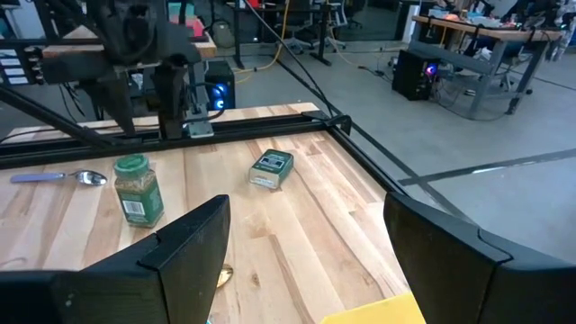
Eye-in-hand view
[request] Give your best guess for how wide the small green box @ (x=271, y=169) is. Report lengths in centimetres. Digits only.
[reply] 6.2
